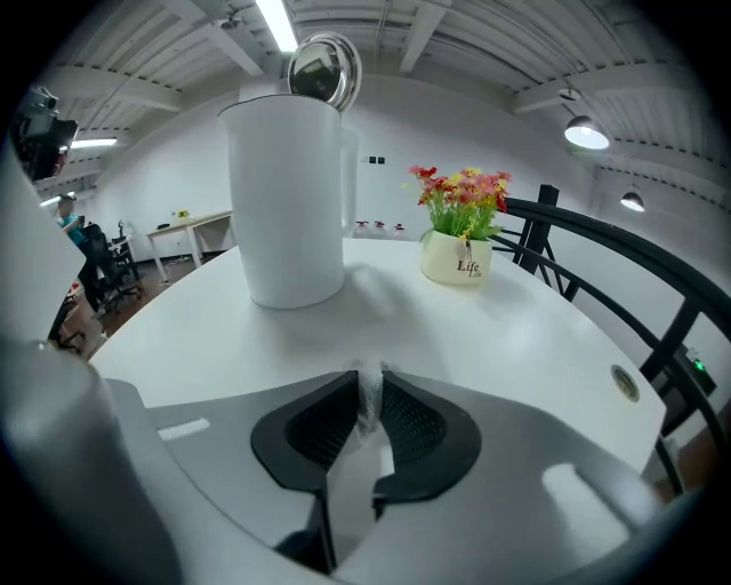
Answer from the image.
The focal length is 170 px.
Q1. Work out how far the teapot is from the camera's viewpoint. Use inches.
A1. Around 5.6 inches

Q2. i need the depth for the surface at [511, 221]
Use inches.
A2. Around 95.0 inches

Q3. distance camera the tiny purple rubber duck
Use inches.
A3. I don't see the tiny purple rubber duck anywhere in the frame.

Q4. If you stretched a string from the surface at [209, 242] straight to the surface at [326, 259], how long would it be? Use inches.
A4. Around 148.1 inches

